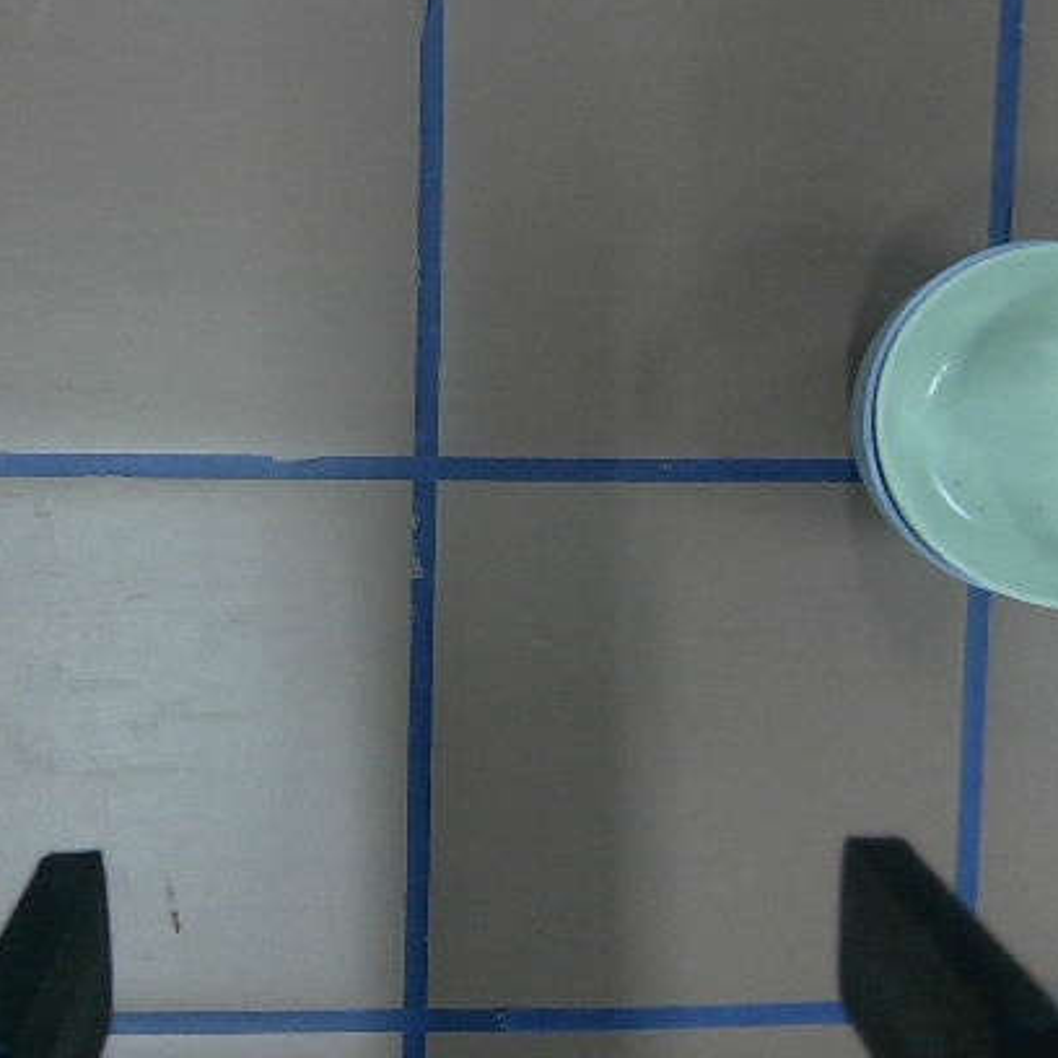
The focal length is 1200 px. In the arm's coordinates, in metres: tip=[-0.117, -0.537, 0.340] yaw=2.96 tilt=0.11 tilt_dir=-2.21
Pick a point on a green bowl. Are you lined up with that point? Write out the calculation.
Green bowl: pixel (1035, 377)
Spot straight below the gripper: (370, 565)
Offset right in the image ≈ 0.277 m
Offset up in the image ≈ 0.074 m
Image right, in the arm's axes = (cos(yaw), sin(yaw)) = (cos(2.96), sin(2.96)) = (-0.984, 0.181)
Image up, in the arm's axes = (-sin(yaw), cos(yaw)) = (-0.181, -0.984)
Move = offset right × image right + offset up × image up = 0.277 × (-0.984, 0.181) + 0.074 × (-0.181, -0.984) = (-0.286, -0.023) m
Goal = tip + move = (-0.117, -0.537) + (-0.286, -0.023) = (-0.403, -0.560) m
Length of the move = √((-0.286)² + (-0.023)²) = 0.287 m
Lined up (within 0.02 m)? 0.287 ≥ 0.02, so no
